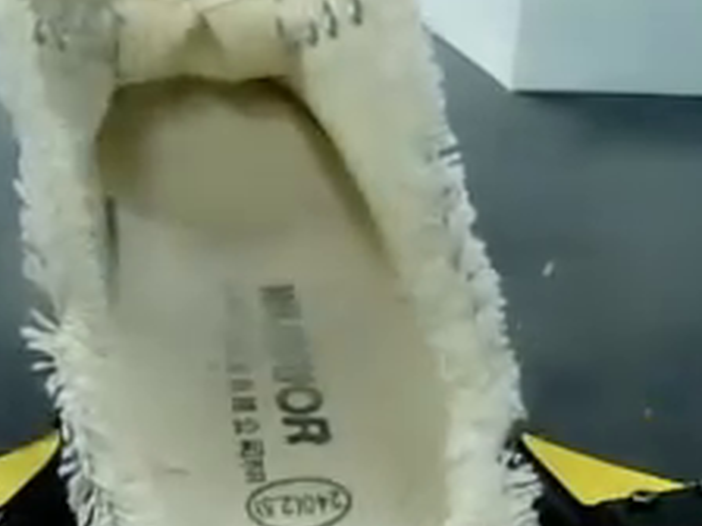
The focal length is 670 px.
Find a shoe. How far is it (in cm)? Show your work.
Pixel: (283, 493)
Edge pixels: (47, 373), (501, 294)
Size in the image = √((501 − 47)² + (373 − 294)²) = 461 px
Real size ≈ 7.4 cm
Depth = focal length × real size / size in the image = 670 × 7.4 / 461 = 10.8 cm
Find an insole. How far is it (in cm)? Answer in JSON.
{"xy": [277, 367], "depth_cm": 13.5}
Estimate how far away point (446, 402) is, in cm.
10.4
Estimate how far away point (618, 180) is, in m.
0.26
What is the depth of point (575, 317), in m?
0.18
